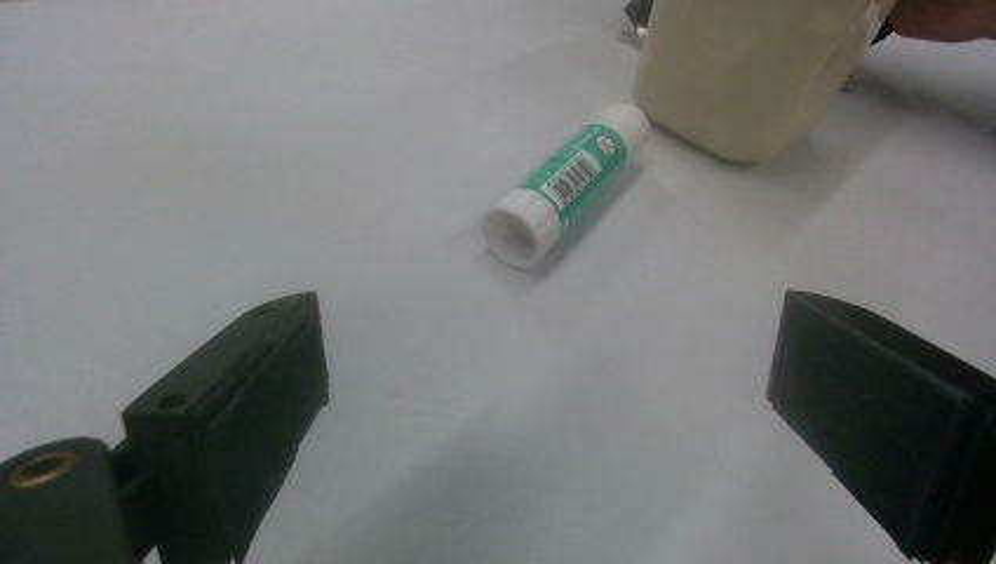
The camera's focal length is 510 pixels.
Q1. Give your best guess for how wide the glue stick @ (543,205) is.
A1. roughly 2.4 centimeters

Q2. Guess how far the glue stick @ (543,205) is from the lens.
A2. roughly 17.5 centimeters

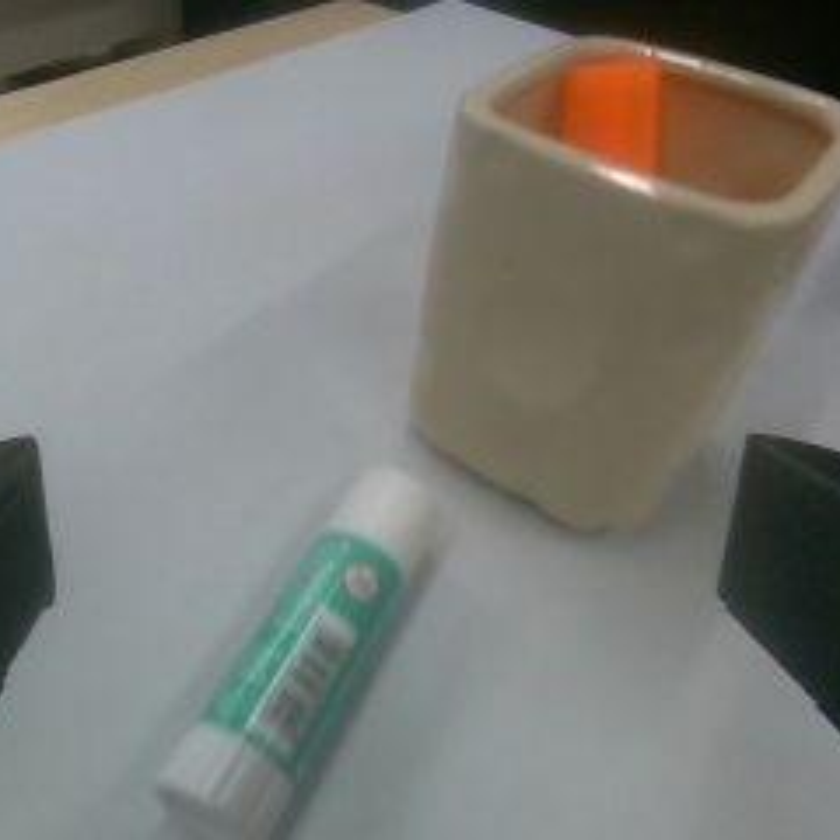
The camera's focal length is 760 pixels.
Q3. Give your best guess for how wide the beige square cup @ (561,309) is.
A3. roughly 7.9 centimeters

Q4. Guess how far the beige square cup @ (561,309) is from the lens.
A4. roughly 17.4 centimeters

